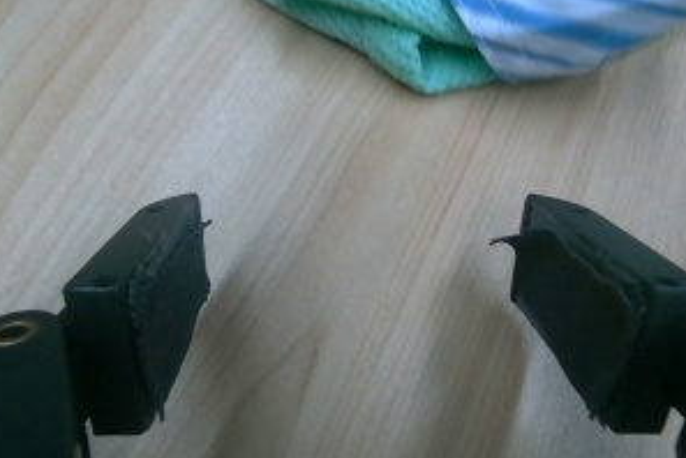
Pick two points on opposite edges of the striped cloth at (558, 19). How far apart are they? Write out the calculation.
Actual size ≈ 4.5 cm
Opposite edges: (463, 19), (684, 19)
Apparent size = 684 - 463 = 221 px
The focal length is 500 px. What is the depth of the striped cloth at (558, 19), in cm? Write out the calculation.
Distance = focal length · actual size / apparent size = 500 · 4.5 / 221 = 10.2 cm
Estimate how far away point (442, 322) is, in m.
0.108
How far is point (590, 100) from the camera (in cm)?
13.0
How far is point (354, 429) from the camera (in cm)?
10.0
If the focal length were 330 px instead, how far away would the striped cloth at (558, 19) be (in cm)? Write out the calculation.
Distance = focal length · actual size / apparent size = 330 · 4.5 / 221 = 6.7 cm
